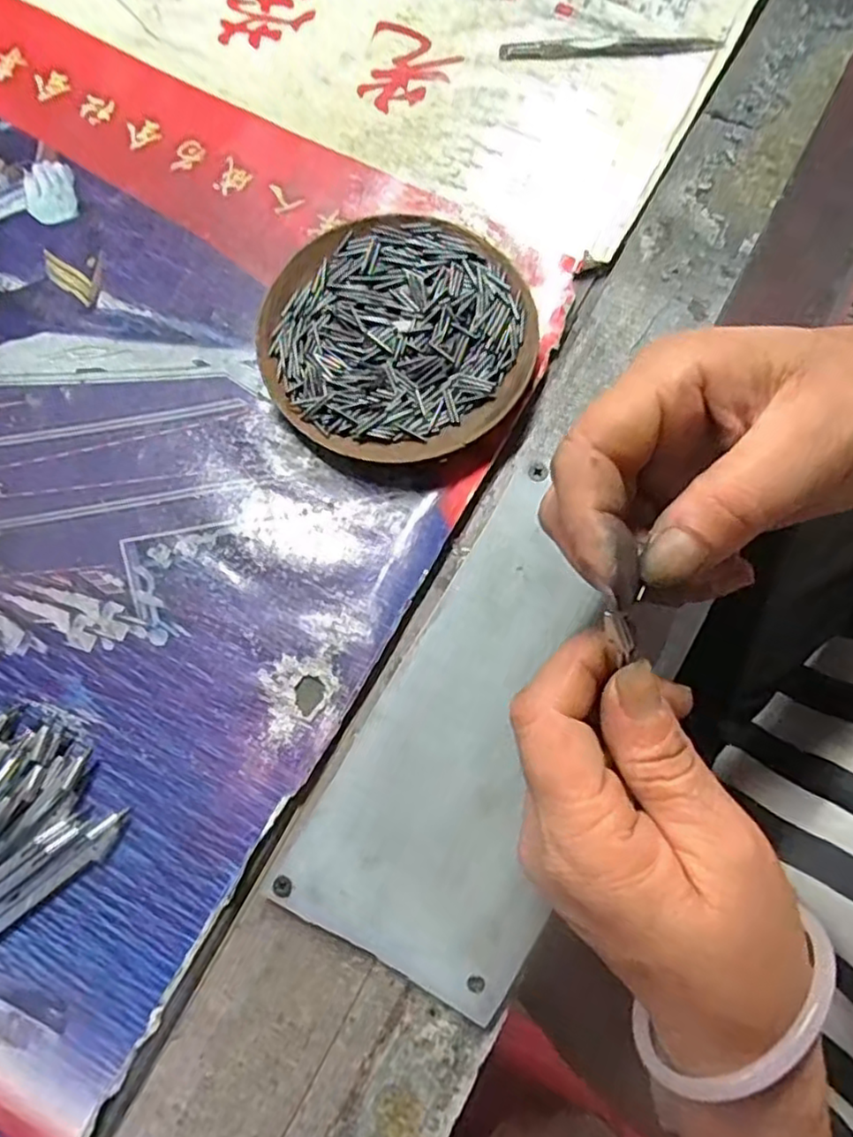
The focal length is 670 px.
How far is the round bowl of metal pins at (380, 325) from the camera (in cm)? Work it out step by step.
Edges: (256, 339), (539, 339)
Actual size ≈ 12.5 cm
Size in pixels = 539 - 256 = 283 px
Depth = focal length × actual size / size in pixels = 670 × 12.5 / 283 = 29.6 cm
